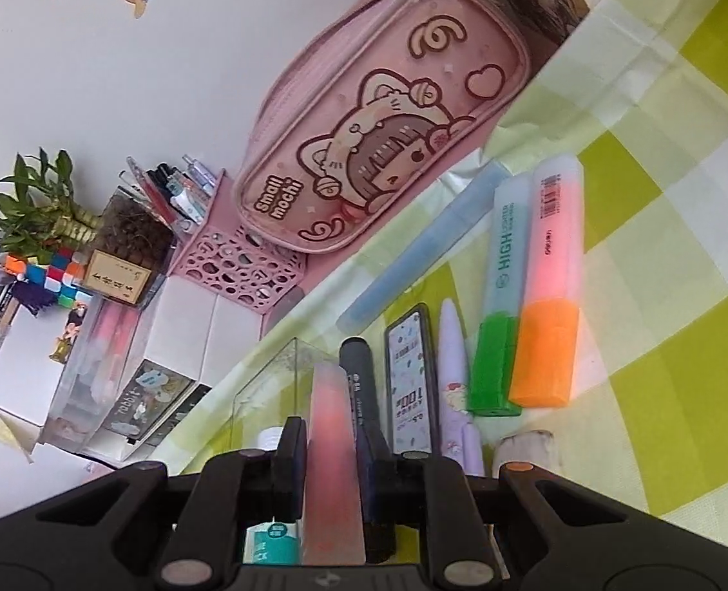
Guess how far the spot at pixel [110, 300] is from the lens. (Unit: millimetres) 416
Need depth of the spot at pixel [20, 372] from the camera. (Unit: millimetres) 362
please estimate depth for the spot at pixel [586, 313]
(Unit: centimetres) 17.5
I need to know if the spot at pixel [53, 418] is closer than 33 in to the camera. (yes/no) Yes
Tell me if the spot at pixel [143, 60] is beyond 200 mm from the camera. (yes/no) Yes
